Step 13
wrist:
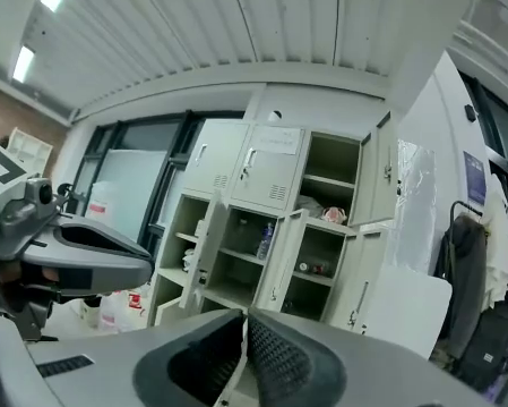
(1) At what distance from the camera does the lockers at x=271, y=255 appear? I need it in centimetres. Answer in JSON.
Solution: {"value_cm": 72.5}
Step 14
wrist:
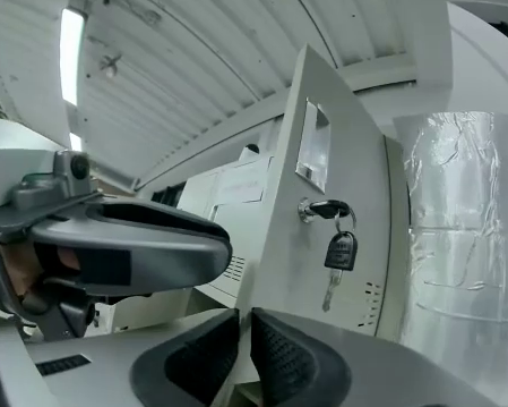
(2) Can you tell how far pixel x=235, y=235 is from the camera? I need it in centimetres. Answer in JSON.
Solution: {"value_cm": 49.9}
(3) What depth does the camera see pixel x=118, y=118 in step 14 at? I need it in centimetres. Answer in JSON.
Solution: {"value_cm": 206.9}
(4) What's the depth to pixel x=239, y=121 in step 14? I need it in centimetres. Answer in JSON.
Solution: {"value_cm": 172.9}
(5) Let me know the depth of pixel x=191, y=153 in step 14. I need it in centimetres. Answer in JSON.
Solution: {"value_cm": 232.5}
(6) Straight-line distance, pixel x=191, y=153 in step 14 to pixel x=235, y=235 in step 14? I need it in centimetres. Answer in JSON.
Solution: {"value_cm": 215.8}
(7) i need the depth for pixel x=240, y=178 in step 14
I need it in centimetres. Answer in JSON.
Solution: {"value_cm": 60.0}
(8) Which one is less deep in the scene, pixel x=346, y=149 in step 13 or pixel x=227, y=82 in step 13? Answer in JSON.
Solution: {"value": "pixel x=346, y=149 in step 13"}
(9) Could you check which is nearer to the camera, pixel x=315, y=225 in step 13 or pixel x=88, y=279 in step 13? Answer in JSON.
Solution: {"value": "pixel x=88, y=279 in step 13"}
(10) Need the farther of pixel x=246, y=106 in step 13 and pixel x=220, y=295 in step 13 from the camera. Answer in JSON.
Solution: {"value": "pixel x=246, y=106 in step 13"}
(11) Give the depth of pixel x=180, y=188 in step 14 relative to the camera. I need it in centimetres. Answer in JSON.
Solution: {"value_cm": 328.7}
